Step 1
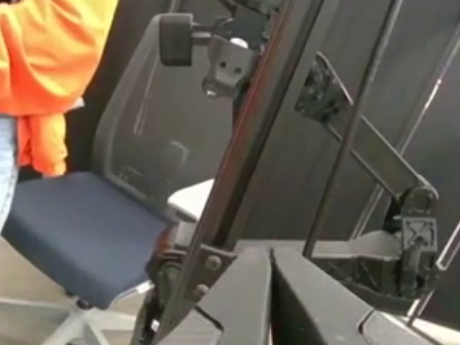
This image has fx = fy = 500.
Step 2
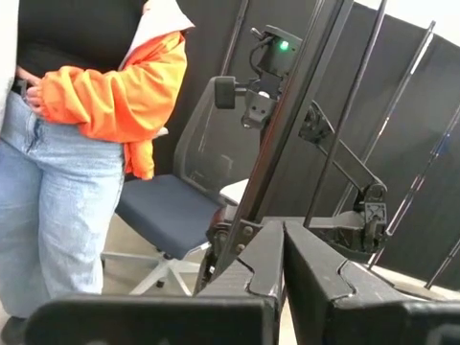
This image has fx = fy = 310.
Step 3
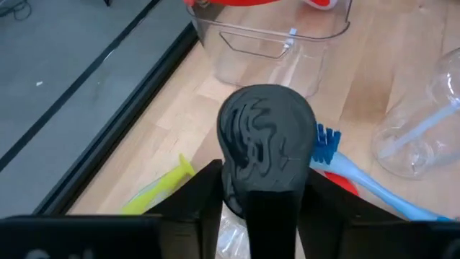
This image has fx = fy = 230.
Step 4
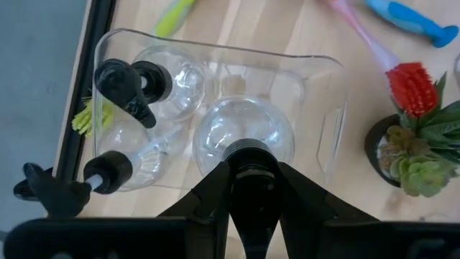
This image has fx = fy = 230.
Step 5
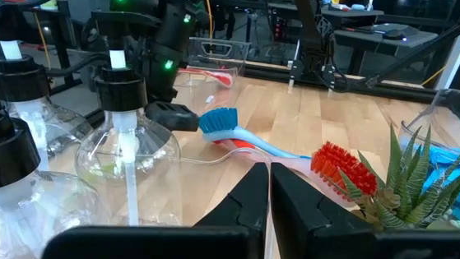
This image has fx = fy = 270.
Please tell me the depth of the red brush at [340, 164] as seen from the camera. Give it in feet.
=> 0.8 ft
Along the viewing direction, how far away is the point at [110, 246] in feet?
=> 0.1 ft
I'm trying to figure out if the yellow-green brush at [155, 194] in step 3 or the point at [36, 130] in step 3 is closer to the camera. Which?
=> The yellow-green brush at [155, 194] in step 3
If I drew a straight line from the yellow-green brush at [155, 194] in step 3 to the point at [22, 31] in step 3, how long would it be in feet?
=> 7.8 ft
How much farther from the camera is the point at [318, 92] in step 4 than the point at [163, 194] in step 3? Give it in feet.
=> 0.3 ft
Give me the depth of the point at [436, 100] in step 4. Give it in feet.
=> 0.8 ft
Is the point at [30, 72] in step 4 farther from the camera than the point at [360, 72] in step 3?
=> Yep
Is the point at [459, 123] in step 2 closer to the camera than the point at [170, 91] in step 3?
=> Nope
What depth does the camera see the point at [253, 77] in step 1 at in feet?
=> 1.6 ft
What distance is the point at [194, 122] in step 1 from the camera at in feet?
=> 5.0 ft
